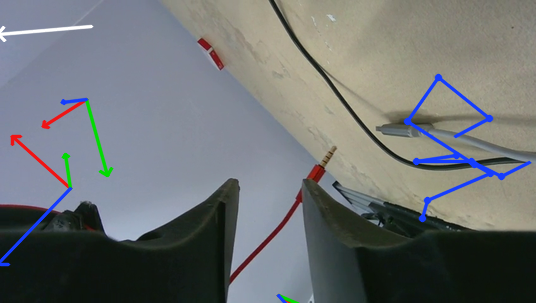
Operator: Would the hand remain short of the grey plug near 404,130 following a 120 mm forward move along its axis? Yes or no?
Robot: No.
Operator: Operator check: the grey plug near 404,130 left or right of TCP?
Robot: right
